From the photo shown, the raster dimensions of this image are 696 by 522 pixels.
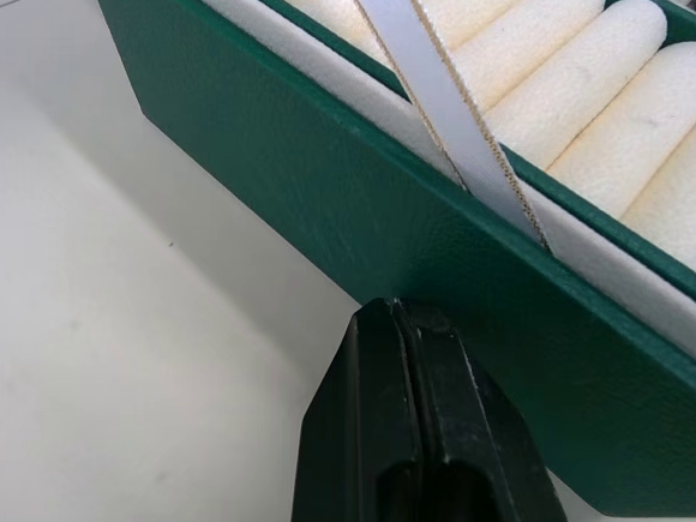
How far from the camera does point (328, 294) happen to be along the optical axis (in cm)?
12.0

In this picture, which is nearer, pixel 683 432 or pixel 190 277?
pixel 683 432

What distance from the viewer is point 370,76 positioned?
73 mm

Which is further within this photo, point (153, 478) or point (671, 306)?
point (153, 478)

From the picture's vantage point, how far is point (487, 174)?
0.07m

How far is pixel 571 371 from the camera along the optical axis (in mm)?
75

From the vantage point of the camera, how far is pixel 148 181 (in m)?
0.13

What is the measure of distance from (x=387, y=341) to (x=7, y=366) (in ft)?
0.30

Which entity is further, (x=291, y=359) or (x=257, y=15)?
(x=291, y=359)

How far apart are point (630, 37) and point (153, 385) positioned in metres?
0.14

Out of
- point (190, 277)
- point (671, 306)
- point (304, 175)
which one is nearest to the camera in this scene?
point (671, 306)

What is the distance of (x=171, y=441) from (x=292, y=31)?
8.6 cm

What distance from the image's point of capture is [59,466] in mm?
97

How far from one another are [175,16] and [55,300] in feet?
0.24

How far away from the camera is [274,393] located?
0.354 ft

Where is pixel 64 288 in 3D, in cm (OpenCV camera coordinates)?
(-7.0, 0.7, 11.6)

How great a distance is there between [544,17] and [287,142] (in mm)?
68

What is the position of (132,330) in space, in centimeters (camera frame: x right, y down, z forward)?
(-5.2, 1.7, 11.3)

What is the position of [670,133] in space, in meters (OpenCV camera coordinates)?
(0.067, -0.027, 0.097)

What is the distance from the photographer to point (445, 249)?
0.08m

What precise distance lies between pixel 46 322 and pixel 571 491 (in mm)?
127

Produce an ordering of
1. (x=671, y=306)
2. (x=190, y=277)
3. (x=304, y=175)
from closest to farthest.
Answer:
(x=671, y=306) < (x=304, y=175) < (x=190, y=277)

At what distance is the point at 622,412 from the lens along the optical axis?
2.91 inches
